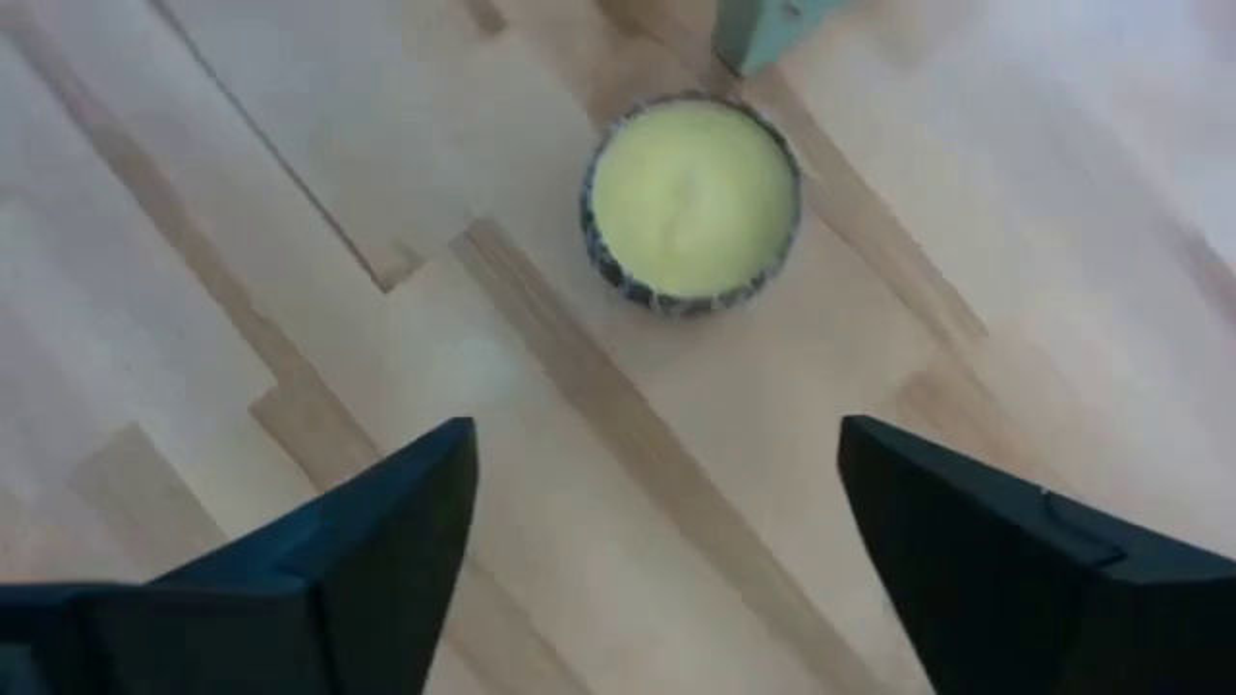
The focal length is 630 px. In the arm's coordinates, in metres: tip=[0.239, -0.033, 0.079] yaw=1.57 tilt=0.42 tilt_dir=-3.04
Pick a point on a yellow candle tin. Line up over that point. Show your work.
Yellow candle tin: pixel (690, 203)
Going straight down, the gripper lands at: (661, 419)
Gap right in the picture ≈ 0.007 m
Gap up in the picture ≈ 0.061 m
Picture right, in the arm's axes = (cos(yaw), sin(yaw)) = (cos(1.57), sin(1.57)) = (0.001, 1.000)
Picture up, in the arm's axes = (-sin(yaw), cos(yaw)) = (-1.000, 0.001)
Move = gap right × picture right + gap up × picture up = 0.007 × (0.001, 1.000) + 0.061 × (-1.000, 0.001) = (-0.061, 0.007) m
Target = tip + move = (0.239, -0.033) + (-0.061, 0.007) = (0.178, -0.026) m
Distance to move = √((-0.061)² + 0.007²) = 0.061 m
Lined up already (within 0.02 m)? 0.061 ≥ 0.02, so no
